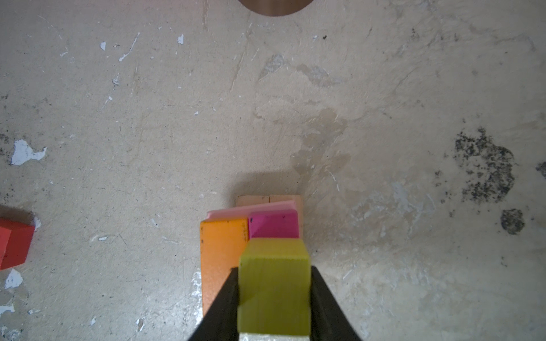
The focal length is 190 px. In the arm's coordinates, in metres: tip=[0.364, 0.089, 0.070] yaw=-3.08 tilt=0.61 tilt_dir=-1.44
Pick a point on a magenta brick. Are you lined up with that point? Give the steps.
Magenta brick: pixel (273, 224)
Spot straight below the gripper: (270, 278)
Error right in the image ≈ 0.001 m
Error up in the image ≈ 0.023 m
Image right, in the arm's axes = (cos(yaw), sin(yaw)) = (cos(-3.08), sin(-3.08)) = (-0.998, -0.062)
Image up, in the arm's axes = (-sin(yaw), cos(yaw)) = (0.062, -0.998)
Move = error right * image right + error up * image up = 0.001 * (-0.998, -0.062) + 0.023 * (0.062, -0.998) = (0.000, -0.023) m
Target = tip + move = (0.364, 0.089) + (0.000, -0.023) = (0.364, 0.066) m
Distance to move = sqrt(0.000^2 + (-0.023)^2) = 0.023 m
Lined up (within 0.02 m)? 0.023 >= 0.02, so no
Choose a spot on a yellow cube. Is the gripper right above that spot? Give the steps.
Yellow cube: pixel (273, 310)
Spot straight below the gripper: (270, 278)
Error right in the image ≈ 0.002 m
Error up in the image ≈ -0.006 m
Image right, in the arm's axes = (cos(yaw), sin(yaw)) = (cos(-3.08), sin(-3.08)) = (-0.998, -0.062)
Image up, in the arm's axes = (-sin(yaw), cos(yaw)) = (0.062, -0.998)
Move = error right * image right + error up * image up = 0.002 * (-0.998, -0.062) + (-0.006) * (0.062, -0.998) = (-0.002, 0.006) m
Target = tip + move = (0.364, 0.089) + (-0.002, 0.006) = (0.362, 0.095) m
Distance to move = sqrt((-0.002)^2 + 0.006^2) = 0.006 m
Lined up (within 0.02 m)? 0.006 < 0.02, so yes
